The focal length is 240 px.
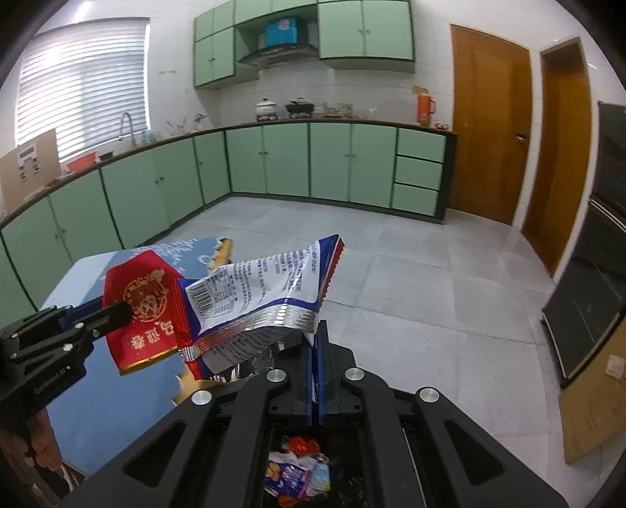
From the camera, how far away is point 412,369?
77.7 cm

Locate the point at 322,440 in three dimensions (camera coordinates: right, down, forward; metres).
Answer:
(0.023, 0.432, 0.480)

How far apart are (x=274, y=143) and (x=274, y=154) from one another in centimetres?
10.4

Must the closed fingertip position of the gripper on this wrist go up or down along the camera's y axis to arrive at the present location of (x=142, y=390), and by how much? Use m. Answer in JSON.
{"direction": "down", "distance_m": 0.125}

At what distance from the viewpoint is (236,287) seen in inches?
4.72

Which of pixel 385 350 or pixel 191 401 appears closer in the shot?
pixel 191 401

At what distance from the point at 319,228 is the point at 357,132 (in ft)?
2.751

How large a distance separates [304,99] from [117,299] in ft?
8.755

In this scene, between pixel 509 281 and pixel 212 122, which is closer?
pixel 509 281

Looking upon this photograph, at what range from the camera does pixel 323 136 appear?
5.847ft

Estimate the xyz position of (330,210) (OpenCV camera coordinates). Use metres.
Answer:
(0.148, -0.477, 2.015)

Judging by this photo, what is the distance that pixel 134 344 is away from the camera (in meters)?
0.131

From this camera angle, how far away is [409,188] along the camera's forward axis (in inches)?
68.96

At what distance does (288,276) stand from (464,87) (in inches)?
101.24

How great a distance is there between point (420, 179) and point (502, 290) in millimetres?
1051

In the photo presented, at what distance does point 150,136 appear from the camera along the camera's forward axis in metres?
1.708

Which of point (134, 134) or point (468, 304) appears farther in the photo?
point (134, 134)

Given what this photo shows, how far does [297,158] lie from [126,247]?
1.614 m

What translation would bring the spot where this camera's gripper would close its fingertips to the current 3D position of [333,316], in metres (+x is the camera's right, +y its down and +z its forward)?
(0.084, 0.181, 0.896)

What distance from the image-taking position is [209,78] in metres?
1.848

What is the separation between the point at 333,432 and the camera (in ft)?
1.490

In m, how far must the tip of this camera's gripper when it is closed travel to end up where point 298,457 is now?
0.572

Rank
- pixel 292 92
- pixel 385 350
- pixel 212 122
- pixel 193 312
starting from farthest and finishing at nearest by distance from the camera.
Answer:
pixel 212 122 → pixel 292 92 → pixel 385 350 → pixel 193 312

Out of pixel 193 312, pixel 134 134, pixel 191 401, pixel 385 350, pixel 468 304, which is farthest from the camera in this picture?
pixel 134 134

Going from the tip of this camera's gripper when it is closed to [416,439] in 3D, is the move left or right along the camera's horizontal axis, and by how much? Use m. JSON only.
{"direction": "right", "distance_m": 0.031}

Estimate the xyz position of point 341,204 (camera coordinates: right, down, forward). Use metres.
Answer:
(0.247, -0.551, 2.074)

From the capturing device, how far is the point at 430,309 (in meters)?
1.029
